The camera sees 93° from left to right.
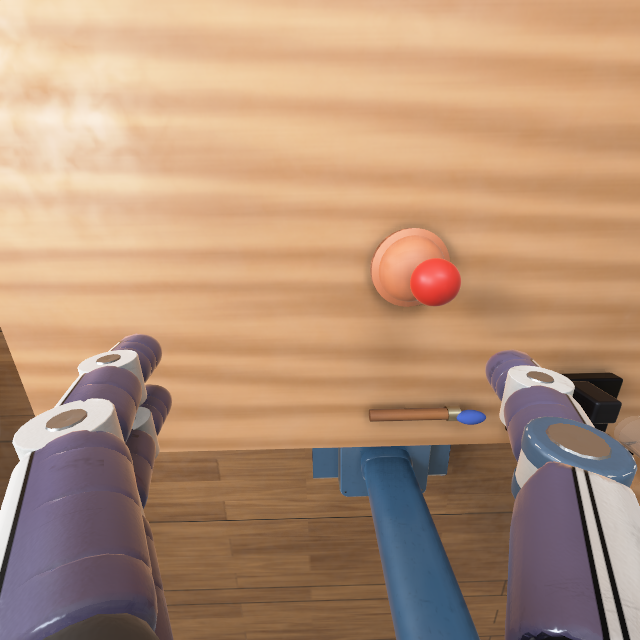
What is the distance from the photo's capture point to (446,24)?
0.283 m

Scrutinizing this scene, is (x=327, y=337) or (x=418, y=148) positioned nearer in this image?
(x=418, y=148)

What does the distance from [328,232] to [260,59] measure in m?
0.173

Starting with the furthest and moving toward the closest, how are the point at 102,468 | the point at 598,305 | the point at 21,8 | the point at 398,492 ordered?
the point at 398,492, the point at 598,305, the point at 21,8, the point at 102,468

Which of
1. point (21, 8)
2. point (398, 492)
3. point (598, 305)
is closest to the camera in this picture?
point (21, 8)

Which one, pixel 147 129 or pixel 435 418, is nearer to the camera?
pixel 147 129

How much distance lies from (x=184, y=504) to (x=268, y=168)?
1.689 metres

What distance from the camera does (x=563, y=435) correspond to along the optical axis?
7.2 centimetres

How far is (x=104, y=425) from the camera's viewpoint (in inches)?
2.58

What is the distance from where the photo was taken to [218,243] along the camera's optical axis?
0.344m

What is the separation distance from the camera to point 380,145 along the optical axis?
31.5cm

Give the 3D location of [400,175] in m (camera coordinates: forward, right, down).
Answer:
(0.324, 0.086, -0.155)

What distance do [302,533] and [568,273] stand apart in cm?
170.8

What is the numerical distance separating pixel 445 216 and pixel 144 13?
1.146ft

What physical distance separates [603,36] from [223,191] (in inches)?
15.69

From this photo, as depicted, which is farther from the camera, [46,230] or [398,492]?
[398,492]

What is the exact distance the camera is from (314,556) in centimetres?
161.4

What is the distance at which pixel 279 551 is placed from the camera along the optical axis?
5.240 feet

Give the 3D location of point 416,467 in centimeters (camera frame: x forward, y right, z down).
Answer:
(107.8, 34.5, 52.7)

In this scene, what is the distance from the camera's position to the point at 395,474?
95.0 cm

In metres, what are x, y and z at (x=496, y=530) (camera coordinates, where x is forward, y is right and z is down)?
(1.570, 0.918, 1.095)

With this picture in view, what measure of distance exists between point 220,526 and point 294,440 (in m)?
1.479

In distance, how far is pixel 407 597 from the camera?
643 millimetres
